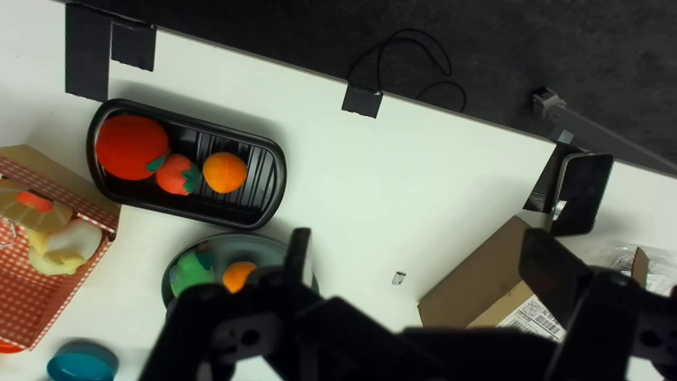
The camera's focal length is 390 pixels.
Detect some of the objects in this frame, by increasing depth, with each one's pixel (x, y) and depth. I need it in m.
yellow toy food: [62, 251]; 0.461 m
orange toy fruit: [131, 147]; 0.467 m
orange toy fruit: [177, 175]; 0.515 m
orange toy fruit: [224, 172]; 0.523 m
black baking pan: [251, 206]; 0.590 m
black smartphone: [584, 177]; 0.595 m
brown cardboard box: [488, 286]; 0.602 m
red checkered box: [31, 300]; 0.607 m
gray round bowl: [226, 249]; 0.624 m
clear plastic bag: [619, 255]; 0.689 m

